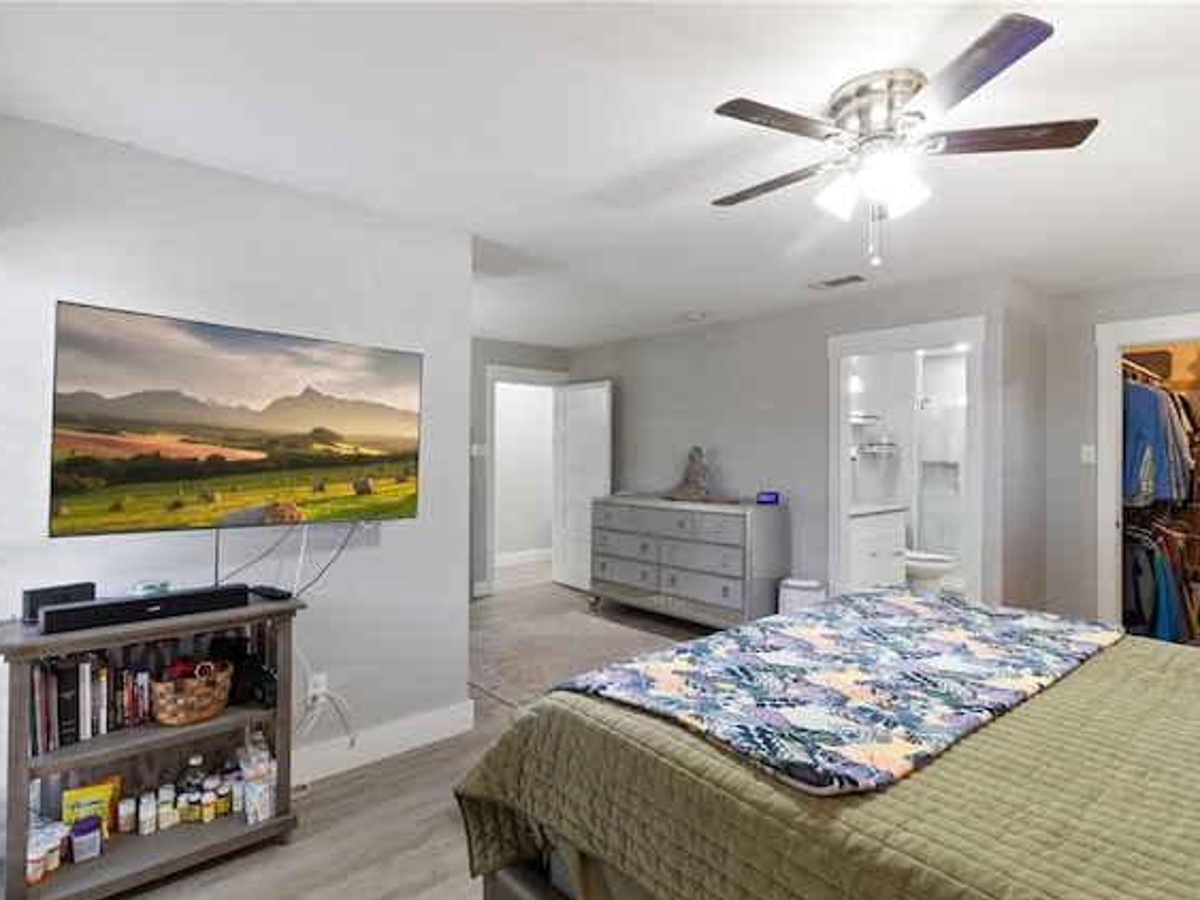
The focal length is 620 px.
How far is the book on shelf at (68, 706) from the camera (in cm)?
183.0
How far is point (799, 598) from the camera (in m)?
4.109
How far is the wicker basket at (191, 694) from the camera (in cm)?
195.6
